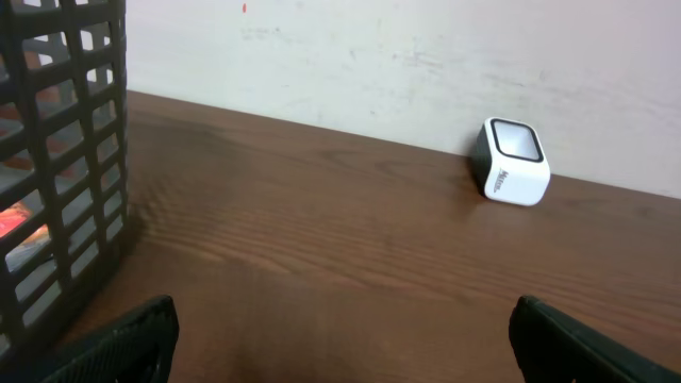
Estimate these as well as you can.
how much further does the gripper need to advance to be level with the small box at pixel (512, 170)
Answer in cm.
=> 35.7 cm
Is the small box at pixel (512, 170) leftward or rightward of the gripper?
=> Right
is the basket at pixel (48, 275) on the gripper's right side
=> No
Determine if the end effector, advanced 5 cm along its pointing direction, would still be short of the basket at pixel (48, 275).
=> Yes
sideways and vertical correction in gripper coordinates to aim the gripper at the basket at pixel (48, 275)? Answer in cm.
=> 17.0 cm to the left; 5.8 cm down
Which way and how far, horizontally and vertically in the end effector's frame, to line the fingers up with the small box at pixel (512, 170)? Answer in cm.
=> 22.7 cm to the right; 10.5 cm down
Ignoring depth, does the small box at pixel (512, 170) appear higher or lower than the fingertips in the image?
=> Higher
